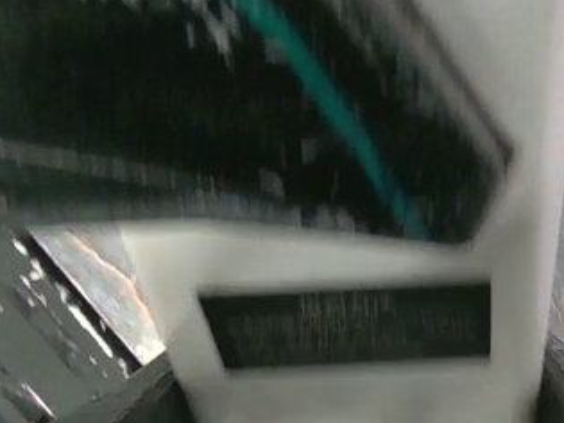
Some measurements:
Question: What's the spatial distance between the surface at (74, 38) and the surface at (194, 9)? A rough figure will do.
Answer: 1 cm

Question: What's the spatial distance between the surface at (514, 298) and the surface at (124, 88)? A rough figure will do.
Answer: 5 cm

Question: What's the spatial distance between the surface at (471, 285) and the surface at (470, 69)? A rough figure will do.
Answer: 3 cm

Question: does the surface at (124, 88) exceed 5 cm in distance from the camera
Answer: Yes

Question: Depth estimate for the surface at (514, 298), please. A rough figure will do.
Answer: 9 cm

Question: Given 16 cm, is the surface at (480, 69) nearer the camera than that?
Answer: Yes

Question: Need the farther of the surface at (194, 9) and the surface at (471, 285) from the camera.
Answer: The surface at (471, 285)

